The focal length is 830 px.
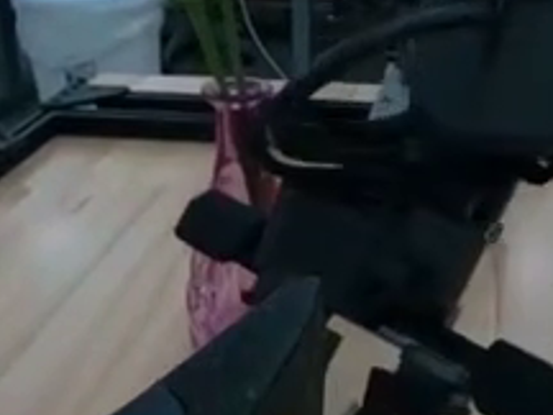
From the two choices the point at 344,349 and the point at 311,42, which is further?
the point at 311,42

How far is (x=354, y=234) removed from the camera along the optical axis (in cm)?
28.6

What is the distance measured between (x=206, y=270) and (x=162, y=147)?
0.308m

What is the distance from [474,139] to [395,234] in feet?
0.145

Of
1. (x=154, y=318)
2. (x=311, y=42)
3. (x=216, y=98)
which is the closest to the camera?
(x=216, y=98)

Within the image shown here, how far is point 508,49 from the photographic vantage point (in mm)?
258

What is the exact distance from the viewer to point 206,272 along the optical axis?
447mm

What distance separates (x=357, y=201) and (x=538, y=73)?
0.077 meters

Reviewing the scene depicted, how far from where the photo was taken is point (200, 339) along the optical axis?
0.458 metres

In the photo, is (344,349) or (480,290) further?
(480,290)

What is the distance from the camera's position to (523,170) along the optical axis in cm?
29.6

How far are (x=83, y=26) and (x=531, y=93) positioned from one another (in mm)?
2403

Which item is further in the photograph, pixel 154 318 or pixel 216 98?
pixel 154 318

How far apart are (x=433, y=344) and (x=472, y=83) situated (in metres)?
0.103

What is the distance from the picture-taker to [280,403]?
7.7 centimetres

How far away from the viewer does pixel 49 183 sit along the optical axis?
67.9 cm

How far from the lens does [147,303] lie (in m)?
0.514

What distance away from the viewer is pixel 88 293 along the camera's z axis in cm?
52.8

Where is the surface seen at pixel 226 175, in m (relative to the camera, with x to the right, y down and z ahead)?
(-0.024, -0.017, 0.432)

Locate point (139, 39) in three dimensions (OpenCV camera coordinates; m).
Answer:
(-0.411, -0.516, 2.602)

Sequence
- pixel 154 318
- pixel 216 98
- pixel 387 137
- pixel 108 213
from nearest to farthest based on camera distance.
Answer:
1. pixel 387 137
2. pixel 216 98
3. pixel 154 318
4. pixel 108 213

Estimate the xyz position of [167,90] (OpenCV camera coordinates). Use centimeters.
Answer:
(-10.5, -11.6, 83.8)

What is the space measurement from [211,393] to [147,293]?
0.457 meters
